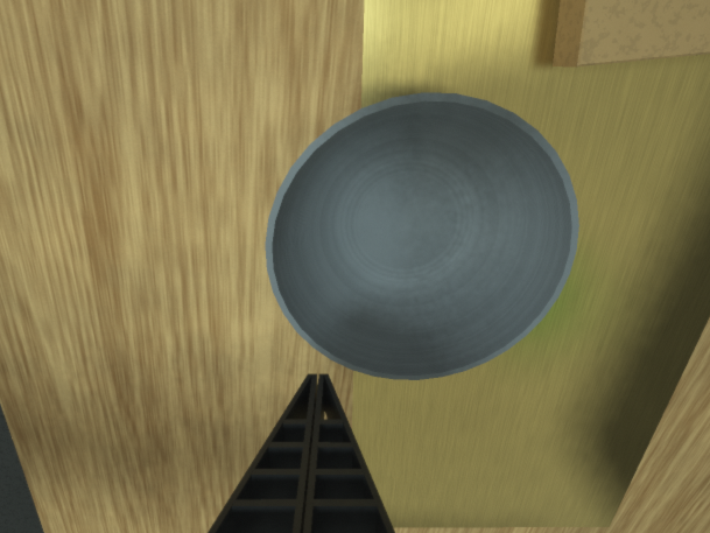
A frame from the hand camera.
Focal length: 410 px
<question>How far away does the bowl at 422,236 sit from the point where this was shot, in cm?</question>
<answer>22.9 cm</answer>
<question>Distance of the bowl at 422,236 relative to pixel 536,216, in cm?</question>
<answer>5.9 cm</answer>
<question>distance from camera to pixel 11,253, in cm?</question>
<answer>23.2 cm</answer>
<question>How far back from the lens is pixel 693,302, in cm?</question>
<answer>25.8 cm</answer>
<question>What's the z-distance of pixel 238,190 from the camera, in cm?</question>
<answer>21.9 cm</answer>
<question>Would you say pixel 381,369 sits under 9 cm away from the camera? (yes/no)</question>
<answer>no</answer>
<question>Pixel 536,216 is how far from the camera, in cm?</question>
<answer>19.7 cm</answer>
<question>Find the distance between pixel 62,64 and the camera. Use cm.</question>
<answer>19.0 cm</answer>
